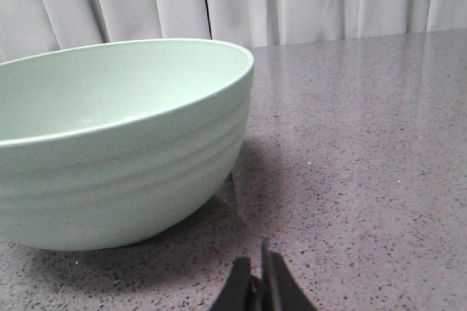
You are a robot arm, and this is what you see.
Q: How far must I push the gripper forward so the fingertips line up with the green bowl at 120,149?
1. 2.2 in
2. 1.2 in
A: 1
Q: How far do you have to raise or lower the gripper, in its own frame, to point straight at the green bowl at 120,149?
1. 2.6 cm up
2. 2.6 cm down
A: 1
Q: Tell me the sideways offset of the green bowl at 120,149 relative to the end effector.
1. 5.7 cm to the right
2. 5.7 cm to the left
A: 2
